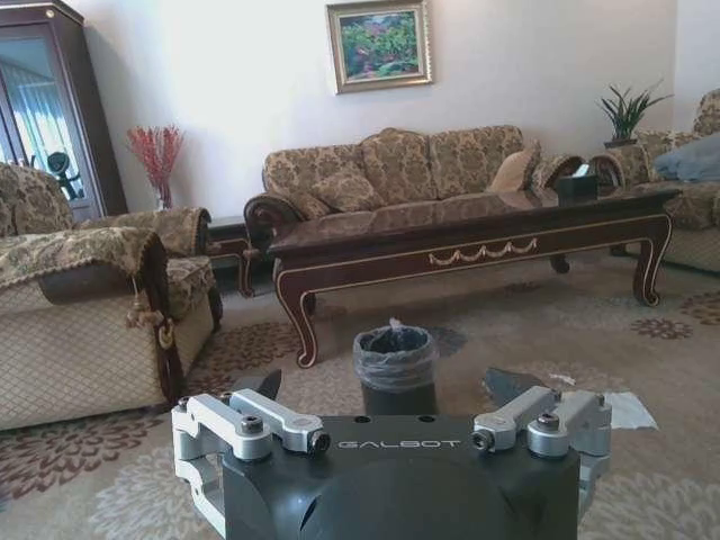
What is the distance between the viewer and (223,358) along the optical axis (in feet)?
6.628

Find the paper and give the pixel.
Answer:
(615, 411)

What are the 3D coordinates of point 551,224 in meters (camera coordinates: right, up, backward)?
(0.772, 0.212, -1.797)

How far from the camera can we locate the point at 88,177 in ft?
10.079

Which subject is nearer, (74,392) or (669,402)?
(669,402)

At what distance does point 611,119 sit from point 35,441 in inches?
176.86

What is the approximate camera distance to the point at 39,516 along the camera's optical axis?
3.678 ft

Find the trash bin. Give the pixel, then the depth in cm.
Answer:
(396,369), 118.7 cm

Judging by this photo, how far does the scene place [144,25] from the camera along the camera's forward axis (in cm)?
327.0

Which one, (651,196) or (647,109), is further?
(647,109)

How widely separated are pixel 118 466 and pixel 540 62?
4016mm

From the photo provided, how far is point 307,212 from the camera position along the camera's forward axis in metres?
2.922

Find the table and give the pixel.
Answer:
(451, 236)

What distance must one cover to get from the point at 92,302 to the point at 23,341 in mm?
270

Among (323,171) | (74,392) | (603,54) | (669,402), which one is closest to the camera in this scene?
(669,402)

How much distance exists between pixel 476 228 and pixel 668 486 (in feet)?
3.435

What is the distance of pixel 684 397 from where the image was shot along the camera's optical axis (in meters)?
1.264

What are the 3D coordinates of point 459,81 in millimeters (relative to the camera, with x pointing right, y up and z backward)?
(806, 1611, -3645)

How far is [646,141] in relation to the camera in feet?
8.538

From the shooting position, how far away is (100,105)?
3.299 meters
